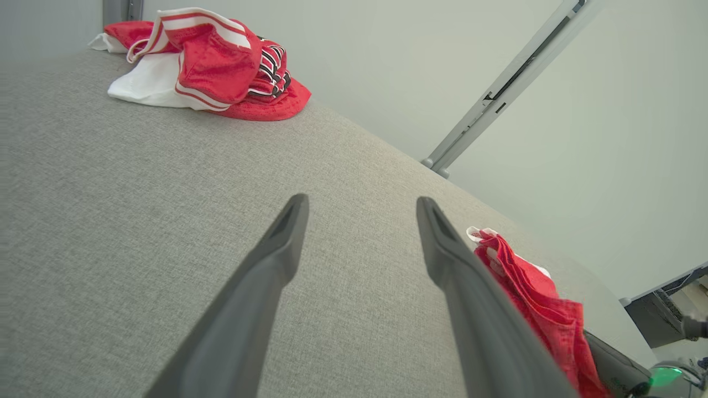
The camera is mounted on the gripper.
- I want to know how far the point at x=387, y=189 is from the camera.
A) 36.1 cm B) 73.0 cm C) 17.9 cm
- A) 36.1 cm
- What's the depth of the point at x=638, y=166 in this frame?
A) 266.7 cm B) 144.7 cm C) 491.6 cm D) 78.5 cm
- D) 78.5 cm
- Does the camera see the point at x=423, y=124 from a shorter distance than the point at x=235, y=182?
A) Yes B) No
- B) No
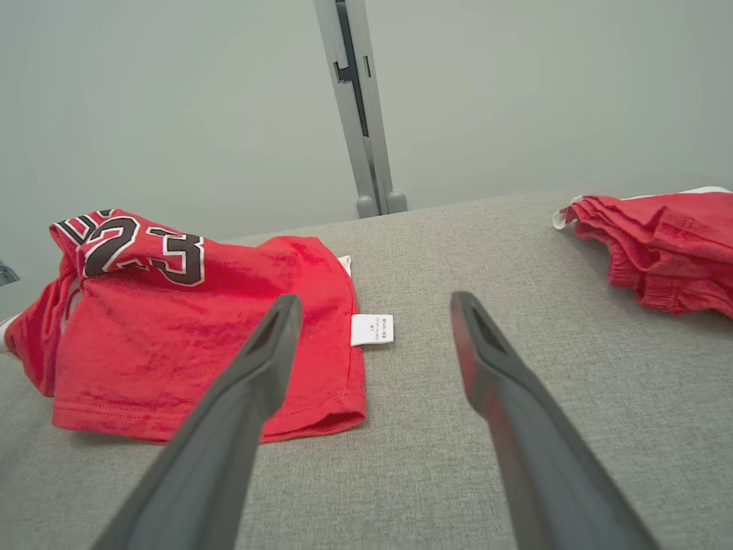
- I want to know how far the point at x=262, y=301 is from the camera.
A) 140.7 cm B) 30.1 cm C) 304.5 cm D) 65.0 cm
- B) 30.1 cm
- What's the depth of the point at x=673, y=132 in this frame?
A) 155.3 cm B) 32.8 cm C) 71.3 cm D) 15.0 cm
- C) 71.3 cm
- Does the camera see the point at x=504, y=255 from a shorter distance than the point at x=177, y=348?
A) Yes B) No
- B) No
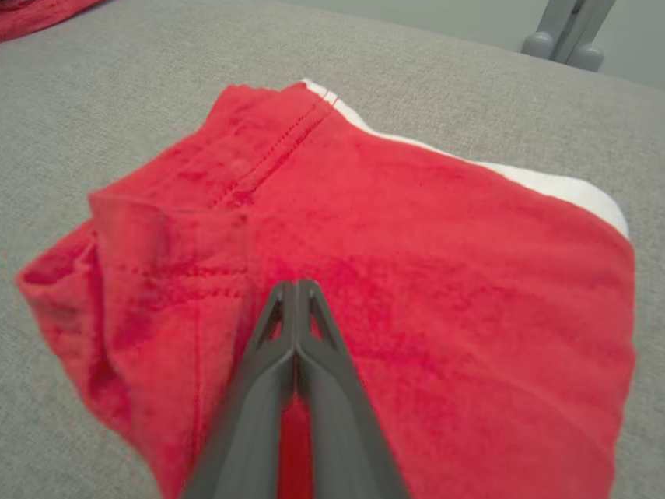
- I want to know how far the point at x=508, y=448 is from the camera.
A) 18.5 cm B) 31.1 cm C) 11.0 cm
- C) 11.0 cm
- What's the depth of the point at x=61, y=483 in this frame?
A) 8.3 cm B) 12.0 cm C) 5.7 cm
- B) 12.0 cm
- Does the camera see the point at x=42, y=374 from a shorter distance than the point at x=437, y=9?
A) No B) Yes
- B) Yes
